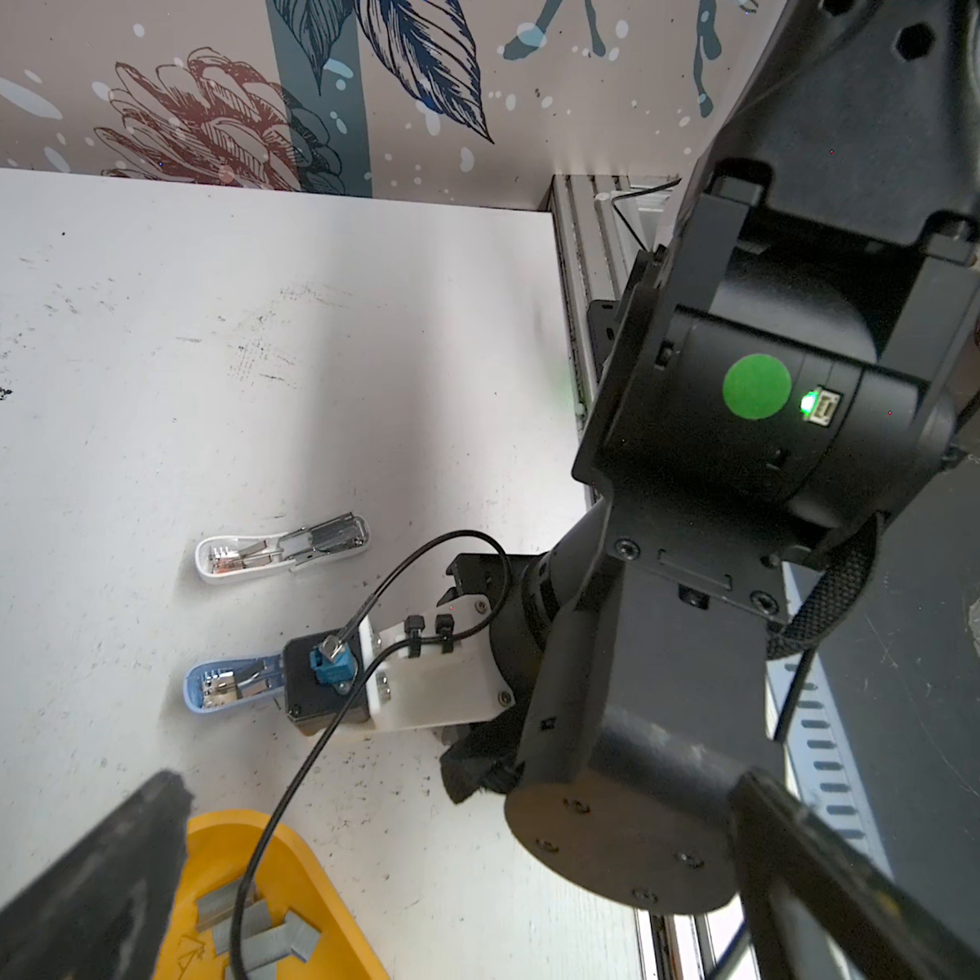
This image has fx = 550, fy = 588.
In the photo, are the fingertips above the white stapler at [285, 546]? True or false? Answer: false
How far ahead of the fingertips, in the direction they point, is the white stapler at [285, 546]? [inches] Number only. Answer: 10
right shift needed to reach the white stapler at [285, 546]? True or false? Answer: false
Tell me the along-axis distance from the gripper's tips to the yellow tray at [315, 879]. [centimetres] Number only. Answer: 8
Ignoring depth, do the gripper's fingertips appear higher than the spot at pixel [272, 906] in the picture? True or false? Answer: true
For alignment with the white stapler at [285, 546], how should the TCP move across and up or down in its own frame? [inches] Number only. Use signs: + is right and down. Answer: [-4, 5]
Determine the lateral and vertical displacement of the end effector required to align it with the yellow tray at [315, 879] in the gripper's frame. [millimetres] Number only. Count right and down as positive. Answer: [-58, 161]
